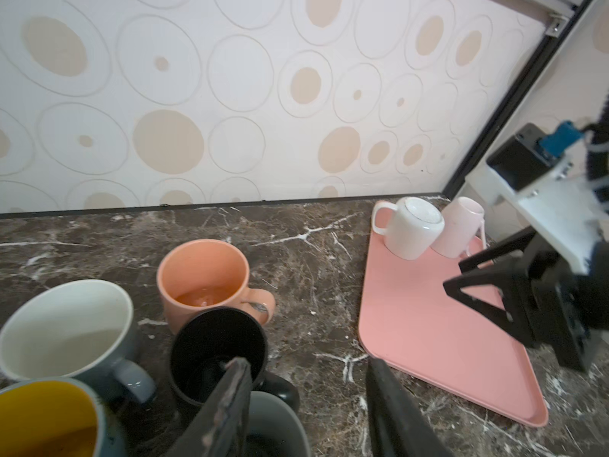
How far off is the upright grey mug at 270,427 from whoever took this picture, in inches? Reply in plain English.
Somewhere near 8.7 inches.
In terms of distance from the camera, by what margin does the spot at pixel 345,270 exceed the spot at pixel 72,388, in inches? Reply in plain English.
Depth difference is 11.1 inches.
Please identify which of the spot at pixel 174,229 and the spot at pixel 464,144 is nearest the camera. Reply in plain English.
The spot at pixel 174,229, it seems.
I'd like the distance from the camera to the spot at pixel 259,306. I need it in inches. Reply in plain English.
I'd estimate 10.8 inches.
